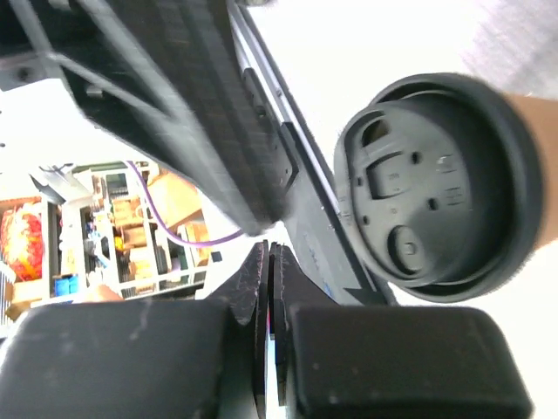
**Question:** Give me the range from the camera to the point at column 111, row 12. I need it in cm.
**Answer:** Roughly 7.3 centimeters.

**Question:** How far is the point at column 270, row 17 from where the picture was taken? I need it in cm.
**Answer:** Around 43.0 centimeters.

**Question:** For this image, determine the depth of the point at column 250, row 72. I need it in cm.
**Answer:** Depth: 50.5 centimeters.

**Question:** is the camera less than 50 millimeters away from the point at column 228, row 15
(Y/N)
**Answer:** N

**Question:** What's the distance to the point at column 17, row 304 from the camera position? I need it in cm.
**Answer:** Roughly 303.5 centimeters from the viewpoint.

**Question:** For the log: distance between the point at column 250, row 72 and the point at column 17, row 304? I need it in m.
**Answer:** Roughly 3.593 meters.

